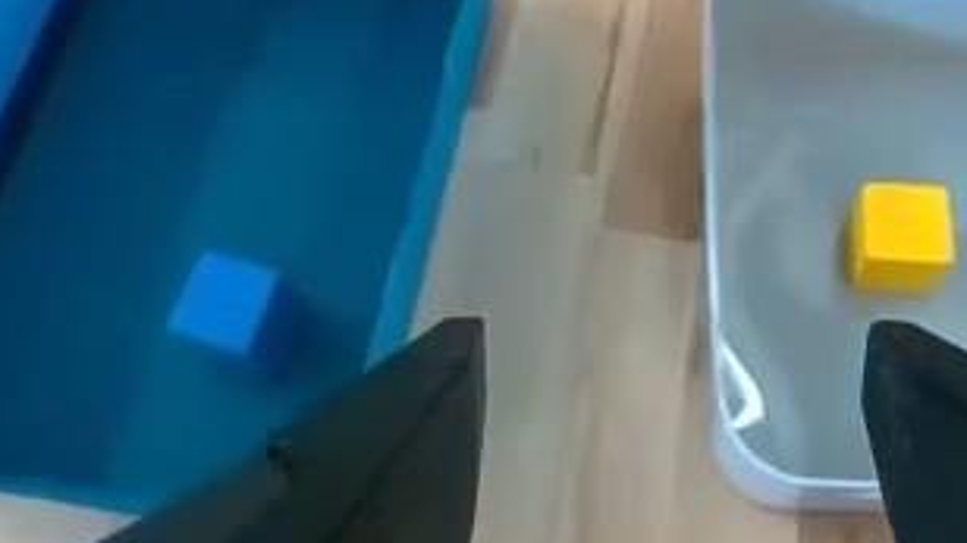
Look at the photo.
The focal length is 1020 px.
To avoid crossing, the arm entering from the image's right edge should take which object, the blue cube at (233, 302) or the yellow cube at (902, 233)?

The yellow cube

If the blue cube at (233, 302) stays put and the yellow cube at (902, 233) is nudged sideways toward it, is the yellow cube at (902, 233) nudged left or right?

Left

